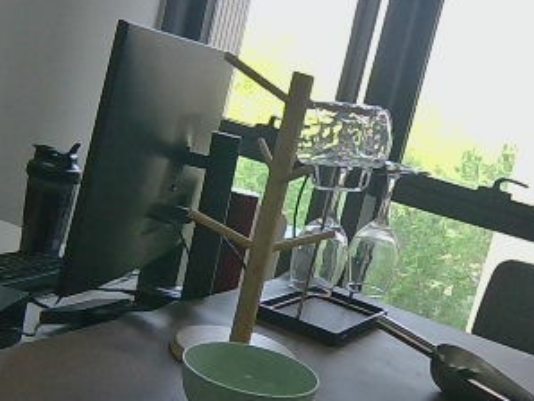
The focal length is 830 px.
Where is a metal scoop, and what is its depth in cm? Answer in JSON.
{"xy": [463, 375], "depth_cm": 101.5}
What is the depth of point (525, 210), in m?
2.766
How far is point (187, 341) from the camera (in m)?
0.963
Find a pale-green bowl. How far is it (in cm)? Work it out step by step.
Location: (224, 396)
Endpoints: (185, 389), (316, 389)
Apparent span = 316 - 185 = 131 px
Physical span ≈ 12.8 cm
Depth = focal length · physical span / apparent span = 830 · 12.8 / 131 = 81.1 cm
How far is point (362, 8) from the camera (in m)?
1.401
